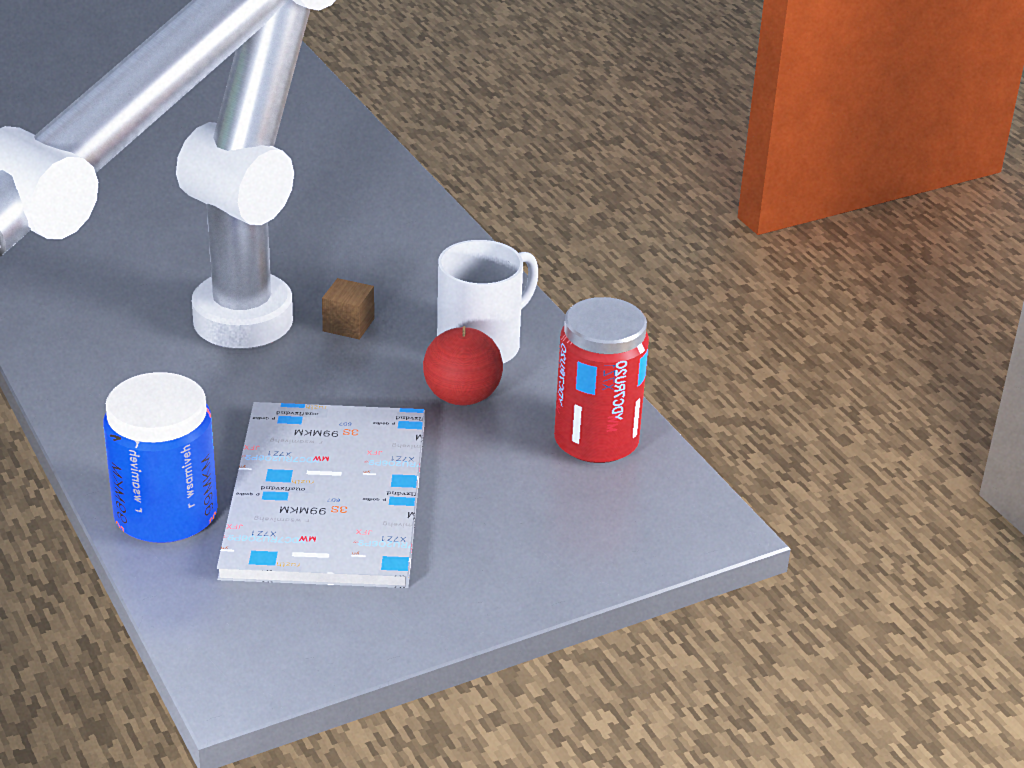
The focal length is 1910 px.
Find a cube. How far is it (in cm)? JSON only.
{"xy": [348, 308], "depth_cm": 188.2}
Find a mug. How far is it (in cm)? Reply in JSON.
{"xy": [487, 299], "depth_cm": 182.1}
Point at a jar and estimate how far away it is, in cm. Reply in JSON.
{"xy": [160, 457], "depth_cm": 157.9}
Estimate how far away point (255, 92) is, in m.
1.76
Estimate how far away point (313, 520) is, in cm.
165.0
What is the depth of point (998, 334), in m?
3.44
